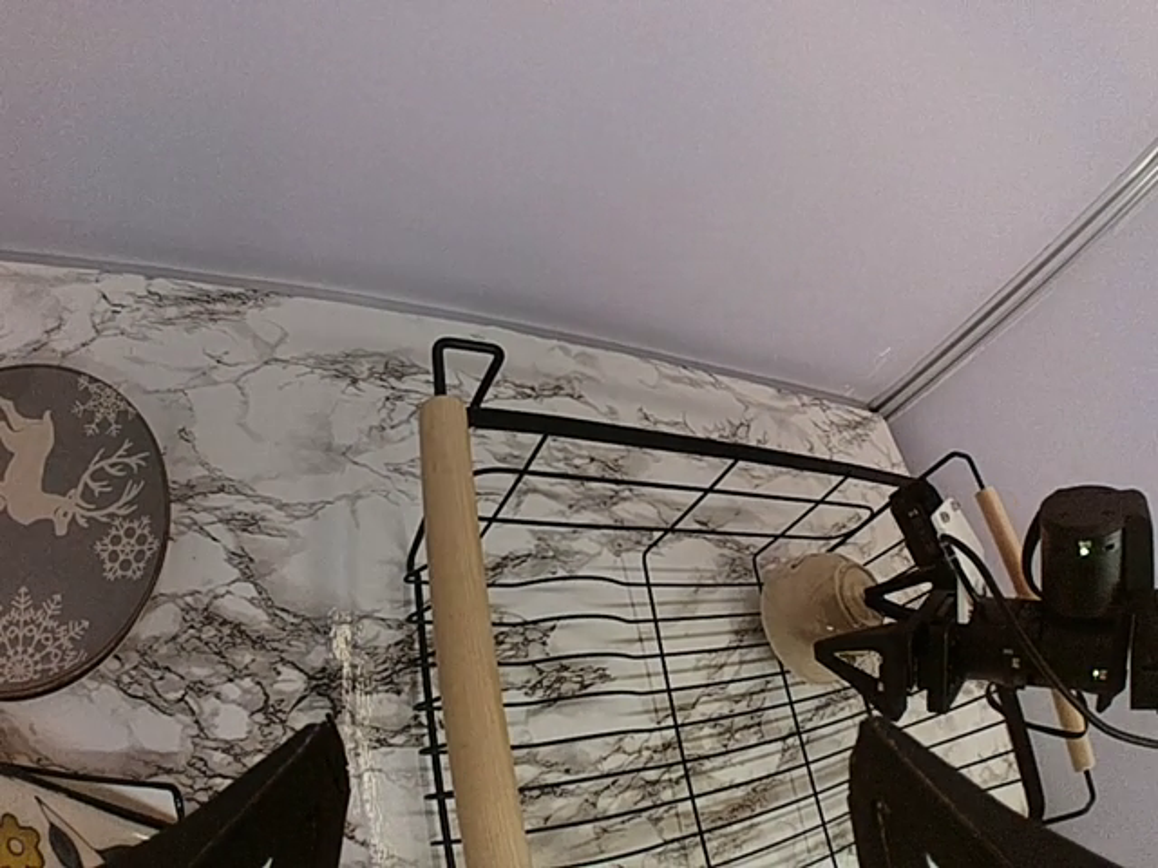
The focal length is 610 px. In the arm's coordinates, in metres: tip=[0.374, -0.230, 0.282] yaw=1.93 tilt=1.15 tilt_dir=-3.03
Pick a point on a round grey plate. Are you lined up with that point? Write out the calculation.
Round grey plate: at (82, 469)
Spot straight below the gripper: (460, 794)
Gap right in the image ≈ -0.216 m
Gap up in the image ≈ 0.151 m
Image right, in the arm's axes = (cos(yaw), sin(yaw)) = (cos(1.93), sin(1.93)) = (-0.352, 0.936)
Image up, in the arm's axes = (-sin(yaw), cos(yaw)) = (-0.936, -0.352)
Move = gap right · image right + gap up · image up = -0.216 · (-0.352, 0.936) + 0.151 · (-0.936, -0.352) = (-0.065, -0.255) m
Goal = tip + move = (0.374, -0.230) + (-0.065, -0.255) = (0.309, -0.485) m
Length of the move = √((-0.065)² + (-0.255)²) = 0.263 m
Lined up (within 0.02 m)? 0.263 ≥ 0.02, so no
